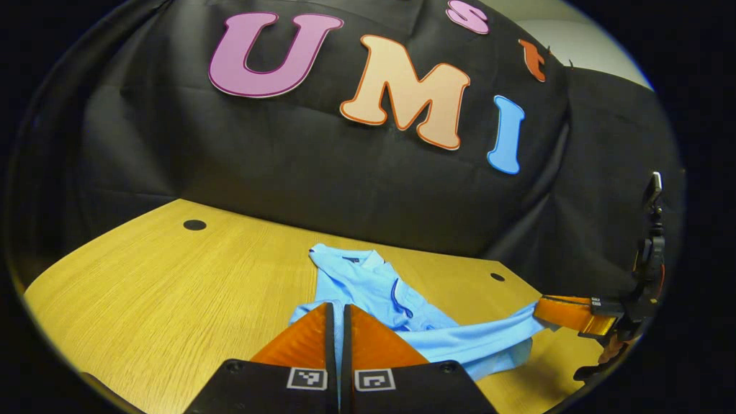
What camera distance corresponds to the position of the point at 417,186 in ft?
1.954

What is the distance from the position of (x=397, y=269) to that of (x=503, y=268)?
442mm

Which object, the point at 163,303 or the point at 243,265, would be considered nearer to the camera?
the point at 163,303

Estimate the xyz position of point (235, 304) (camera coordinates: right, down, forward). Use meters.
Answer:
(-0.176, 0.151, 0.246)

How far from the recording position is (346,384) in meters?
0.062

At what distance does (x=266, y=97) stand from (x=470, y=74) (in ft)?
1.834

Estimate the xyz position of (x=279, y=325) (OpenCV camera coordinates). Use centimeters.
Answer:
(-10.9, 17.3, 24.1)

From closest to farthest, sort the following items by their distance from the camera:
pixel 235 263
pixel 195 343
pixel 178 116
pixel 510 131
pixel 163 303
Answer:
1. pixel 195 343
2. pixel 163 303
3. pixel 235 263
4. pixel 178 116
5. pixel 510 131

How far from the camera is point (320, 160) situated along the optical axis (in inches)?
20.87

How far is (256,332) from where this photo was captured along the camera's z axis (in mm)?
215

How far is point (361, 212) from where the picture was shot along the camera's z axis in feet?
1.954

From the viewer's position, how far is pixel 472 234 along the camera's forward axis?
0.670 meters

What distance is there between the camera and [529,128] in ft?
1.977

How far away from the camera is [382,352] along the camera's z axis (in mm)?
89

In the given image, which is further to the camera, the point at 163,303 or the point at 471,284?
the point at 471,284

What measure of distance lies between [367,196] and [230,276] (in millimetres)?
387

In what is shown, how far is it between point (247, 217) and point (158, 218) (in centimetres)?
24.1

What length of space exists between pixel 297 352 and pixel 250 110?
558 millimetres

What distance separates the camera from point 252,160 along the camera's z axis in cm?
49.7

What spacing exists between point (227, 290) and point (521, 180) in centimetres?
85.5

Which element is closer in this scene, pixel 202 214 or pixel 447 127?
pixel 202 214

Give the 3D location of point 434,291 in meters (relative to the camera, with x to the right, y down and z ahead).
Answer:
(0.143, 0.199, 0.439)

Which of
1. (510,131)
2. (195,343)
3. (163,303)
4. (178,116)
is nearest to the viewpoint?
(195,343)
